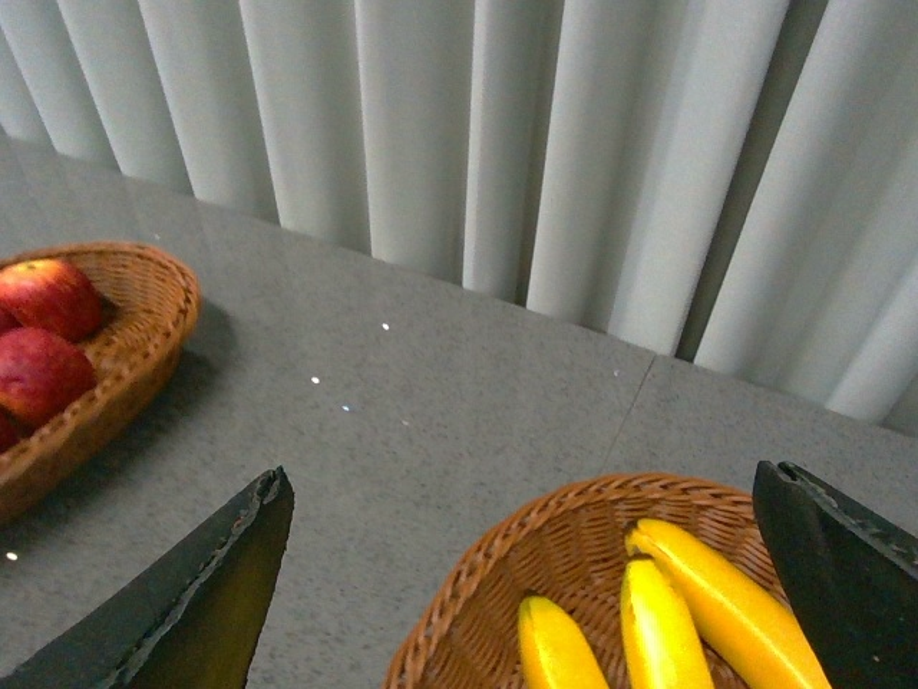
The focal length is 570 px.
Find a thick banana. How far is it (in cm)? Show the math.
Position in the image: (664, 656)
Edges: (623, 636), (690, 617)
Span in the image = √((690 - 623)² + (636 - 617)²) = 70 px
Real span ≈ 3.2 cm
Distance = focal length × real span / span in the image = 570 × 3.2 / 70 = 26.1 cm
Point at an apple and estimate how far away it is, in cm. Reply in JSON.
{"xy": [46, 293], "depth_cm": 47.6}
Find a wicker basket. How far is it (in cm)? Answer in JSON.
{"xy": [151, 293], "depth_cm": 53.1}
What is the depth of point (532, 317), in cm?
58.8
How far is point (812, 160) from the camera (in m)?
0.405
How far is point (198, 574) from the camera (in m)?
0.072
